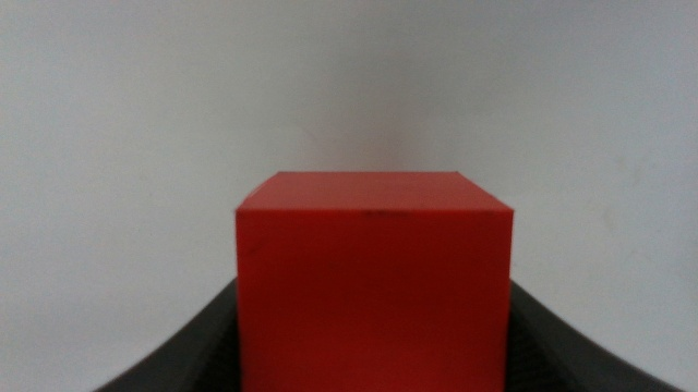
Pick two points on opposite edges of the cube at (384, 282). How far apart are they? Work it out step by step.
True span ≈ 5.2 cm
Edges: (237, 282), (508, 282)
Apparent span = 508 - 237 = 271 px
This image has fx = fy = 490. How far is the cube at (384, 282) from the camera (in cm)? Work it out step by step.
Distance = focal length · true span / apparent span = 490 · 5.2 / 271 = 9.4 cm
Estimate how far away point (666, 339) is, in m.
0.184
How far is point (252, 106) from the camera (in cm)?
15.8
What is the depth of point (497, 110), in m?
0.167
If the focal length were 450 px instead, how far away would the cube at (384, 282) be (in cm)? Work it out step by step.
Distance = focal length · true span / apparent span = 450 · 5.2 / 271 = 8.6 cm
